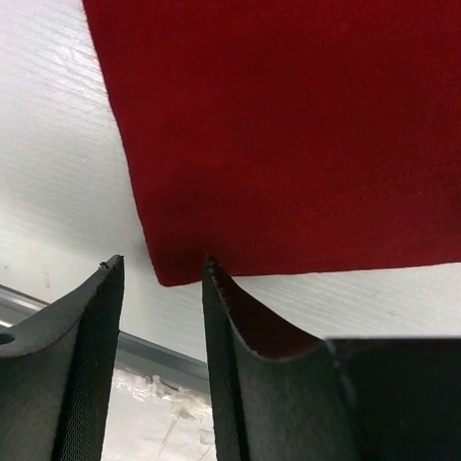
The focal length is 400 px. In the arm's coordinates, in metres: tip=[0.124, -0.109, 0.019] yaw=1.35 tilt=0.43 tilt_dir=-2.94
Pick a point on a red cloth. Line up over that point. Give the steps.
Red cloth: at (306, 116)
Spot straight below the gripper: (166, 264)
Error right in the image ≈ 0.046 m
Error up in the image ≈ 0.064 m
Image right, in the arm's axes = (cos(yaw), sin(yaw)) = (cos(1.35), sin(1.35)) = (0.219, 0.976)
Image up, in the arm's axes = (-sin(yaw), cos(yaw)) = (-0.976, 0.219)
Move = error right × image right + error up × image up = 0.046 × (0.219, 0.976) + 0.064 × (-0.976, 0.219) = (-0.052, 0.059) m
New position = tip + move = (0.124, -0.109) + (-0.052, 0.059) = (0.072, -0.050) m
Distance to move = √((-0.052)² + 0.059²) = 0.079 m
Lined up to begin with (within 0.02 m)? 0.079 ≥ 0.02, so no
